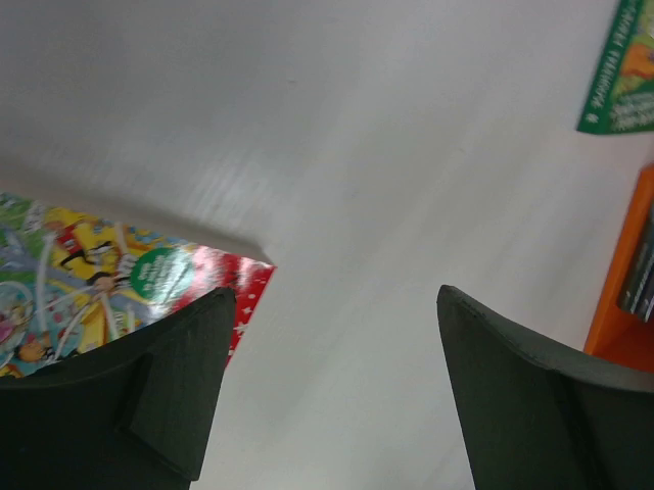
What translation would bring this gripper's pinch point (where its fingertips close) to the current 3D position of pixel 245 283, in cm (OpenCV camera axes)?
(-5.1, 0.3, 8.3)

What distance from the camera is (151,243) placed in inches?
7.75

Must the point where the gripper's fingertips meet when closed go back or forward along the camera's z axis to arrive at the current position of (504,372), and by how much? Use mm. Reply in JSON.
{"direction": "back", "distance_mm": 61}

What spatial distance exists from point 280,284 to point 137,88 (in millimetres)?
144

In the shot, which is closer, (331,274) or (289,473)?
(331,274)

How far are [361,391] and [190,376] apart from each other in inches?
11.65

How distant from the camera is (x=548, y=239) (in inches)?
17.37

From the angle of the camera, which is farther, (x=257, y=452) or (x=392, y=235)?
(x=257, y=452)

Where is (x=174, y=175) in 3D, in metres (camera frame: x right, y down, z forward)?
(-0.081, -0.036, 0.205)

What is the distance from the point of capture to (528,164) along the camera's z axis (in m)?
0.364

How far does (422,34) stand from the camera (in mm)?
247

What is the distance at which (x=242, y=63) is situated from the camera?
20.0 centimetres

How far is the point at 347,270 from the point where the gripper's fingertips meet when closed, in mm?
150

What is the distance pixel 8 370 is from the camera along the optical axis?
0.602 ft

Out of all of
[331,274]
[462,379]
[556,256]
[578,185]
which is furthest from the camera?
[556,256]

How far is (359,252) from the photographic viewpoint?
0.297m

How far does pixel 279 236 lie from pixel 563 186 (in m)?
0.320

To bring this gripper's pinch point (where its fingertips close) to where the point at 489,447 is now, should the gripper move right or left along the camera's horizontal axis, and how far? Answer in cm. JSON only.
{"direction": "right", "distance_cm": 3.8}

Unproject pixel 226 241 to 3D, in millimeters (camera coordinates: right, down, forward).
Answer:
(-63, -3, 236)

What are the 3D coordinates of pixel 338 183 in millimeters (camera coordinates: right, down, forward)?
(4, -41, 261)

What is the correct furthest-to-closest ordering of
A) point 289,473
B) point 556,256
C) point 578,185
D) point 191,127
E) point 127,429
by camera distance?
point 556,256
point 578,185
point 289,473
point 191,127
point 127,429

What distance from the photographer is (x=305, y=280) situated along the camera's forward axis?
281mm

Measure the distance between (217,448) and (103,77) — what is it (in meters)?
0.268

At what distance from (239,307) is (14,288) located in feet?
0.351

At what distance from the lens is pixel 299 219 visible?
258 millimetres

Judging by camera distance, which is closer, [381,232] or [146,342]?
[146,342]

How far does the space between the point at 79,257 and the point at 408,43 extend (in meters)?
0.218
